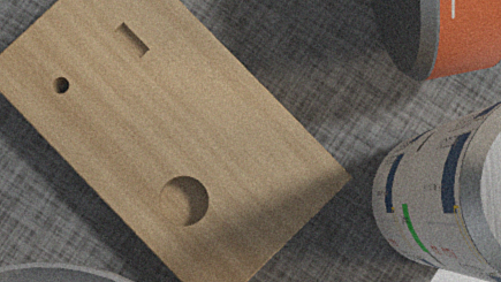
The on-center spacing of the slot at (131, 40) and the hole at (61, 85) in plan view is 3.2cm.
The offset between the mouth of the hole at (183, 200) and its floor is 1.0cm.
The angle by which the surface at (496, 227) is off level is 1°.
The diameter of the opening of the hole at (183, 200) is 1.9cm.
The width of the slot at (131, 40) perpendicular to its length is 0.5cm.
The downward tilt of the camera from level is 85°.
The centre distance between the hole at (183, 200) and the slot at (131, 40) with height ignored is 6.6cm.
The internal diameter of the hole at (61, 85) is 0.7cm.
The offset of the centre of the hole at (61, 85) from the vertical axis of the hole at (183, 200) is 6.5cm.
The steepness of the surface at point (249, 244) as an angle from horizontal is 0°.
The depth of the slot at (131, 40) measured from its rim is 0.4cm.
